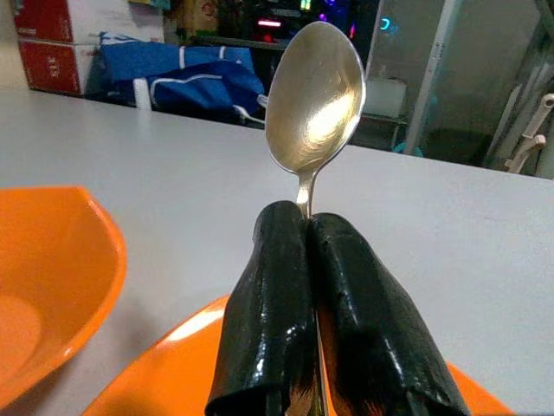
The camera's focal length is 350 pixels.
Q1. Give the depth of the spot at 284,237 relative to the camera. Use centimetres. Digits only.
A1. 7.6

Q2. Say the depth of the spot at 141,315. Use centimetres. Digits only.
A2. 20.1

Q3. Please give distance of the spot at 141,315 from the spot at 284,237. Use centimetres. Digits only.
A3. 15.9

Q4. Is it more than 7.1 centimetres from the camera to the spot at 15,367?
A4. Yes

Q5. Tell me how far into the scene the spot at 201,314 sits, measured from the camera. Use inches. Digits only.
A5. 7.4

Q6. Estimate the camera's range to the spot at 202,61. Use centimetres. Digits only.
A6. 65.9

